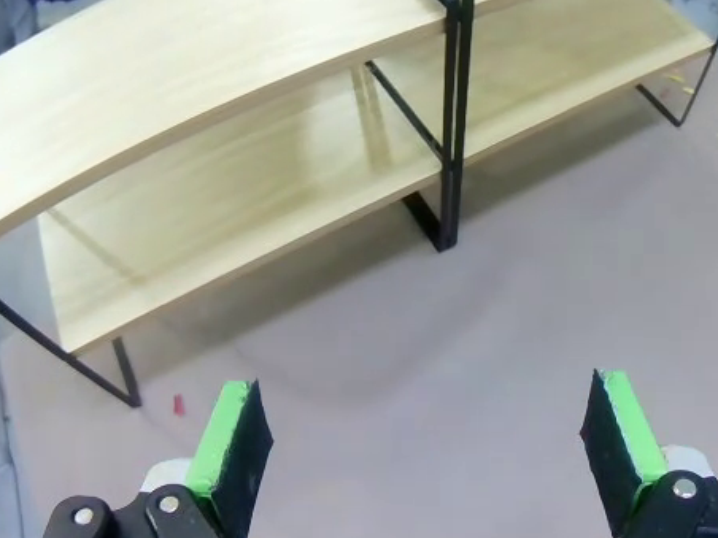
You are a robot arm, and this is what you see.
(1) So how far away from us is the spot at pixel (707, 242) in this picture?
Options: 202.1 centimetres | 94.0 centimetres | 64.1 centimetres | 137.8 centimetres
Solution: 64.1 centimetres
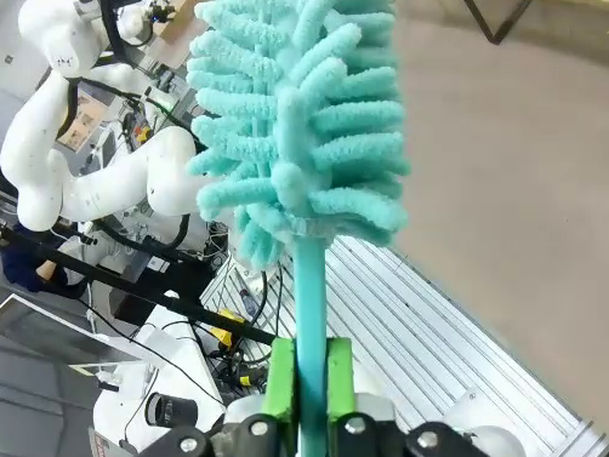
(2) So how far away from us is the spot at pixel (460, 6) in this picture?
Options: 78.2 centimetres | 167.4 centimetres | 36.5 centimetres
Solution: 78.2 centimetres
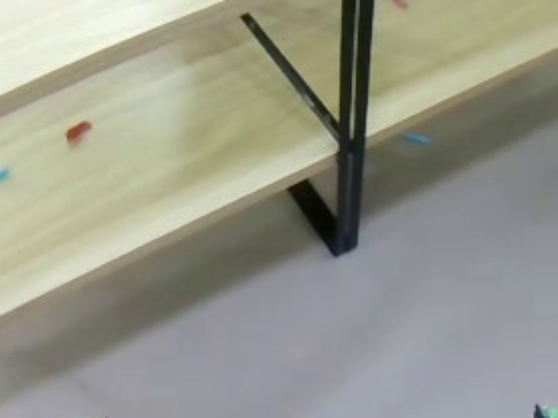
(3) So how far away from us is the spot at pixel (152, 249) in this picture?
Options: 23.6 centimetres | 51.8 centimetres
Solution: 51.8 centimetres
